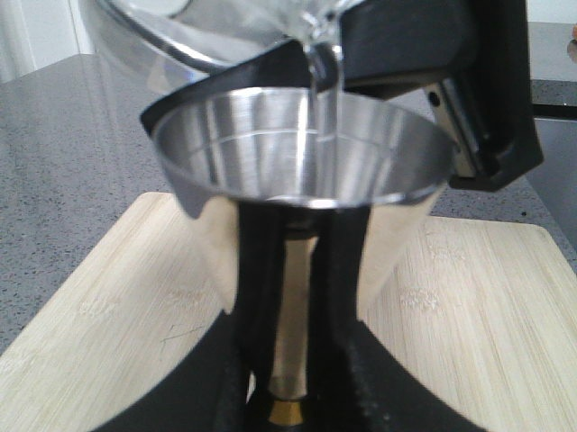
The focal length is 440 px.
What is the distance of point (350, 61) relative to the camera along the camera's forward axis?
9.9 cm

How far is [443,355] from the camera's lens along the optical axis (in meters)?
0.203

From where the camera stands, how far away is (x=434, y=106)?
0.131 meters

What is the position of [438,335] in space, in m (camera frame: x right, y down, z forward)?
(0.071, 0.066, 0.214)

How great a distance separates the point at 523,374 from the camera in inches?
7.67

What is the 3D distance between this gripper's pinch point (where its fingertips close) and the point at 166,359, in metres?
0.107

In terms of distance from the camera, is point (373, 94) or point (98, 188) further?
point (98, 188)

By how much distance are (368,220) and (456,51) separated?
0.057 meters

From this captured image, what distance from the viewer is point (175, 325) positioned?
0.712 feet

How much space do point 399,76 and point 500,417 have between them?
5.89 inches

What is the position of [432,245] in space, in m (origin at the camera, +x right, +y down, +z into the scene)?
(0.089, 0.029, 0.276)

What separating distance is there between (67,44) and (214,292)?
26.04 inches

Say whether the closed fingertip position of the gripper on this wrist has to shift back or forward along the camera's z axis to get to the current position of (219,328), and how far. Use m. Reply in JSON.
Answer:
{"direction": "back", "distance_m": 0.025}

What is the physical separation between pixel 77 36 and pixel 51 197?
50.7 centimetres

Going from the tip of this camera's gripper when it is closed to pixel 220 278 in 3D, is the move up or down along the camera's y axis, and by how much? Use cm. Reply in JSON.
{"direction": "up", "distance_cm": 2.0}

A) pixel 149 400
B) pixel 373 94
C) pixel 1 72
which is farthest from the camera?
pixel 1 72

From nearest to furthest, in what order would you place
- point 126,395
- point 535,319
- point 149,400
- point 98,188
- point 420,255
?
point 149,400
point 126,395
point 535,319
point 420,255
point 98,188

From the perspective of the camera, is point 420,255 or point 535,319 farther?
point 420,255

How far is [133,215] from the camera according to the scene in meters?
0.300

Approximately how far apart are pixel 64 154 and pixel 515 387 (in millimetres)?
404

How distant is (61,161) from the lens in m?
0.409

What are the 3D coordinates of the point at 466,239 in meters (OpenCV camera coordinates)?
(0.112, 0.026, 0.282)

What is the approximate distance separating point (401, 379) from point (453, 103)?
7.9 cm

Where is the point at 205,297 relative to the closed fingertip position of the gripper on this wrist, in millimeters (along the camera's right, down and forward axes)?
(-44, 19, 118)

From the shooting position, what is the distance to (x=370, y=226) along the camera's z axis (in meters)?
0.061

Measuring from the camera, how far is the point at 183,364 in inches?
3.05
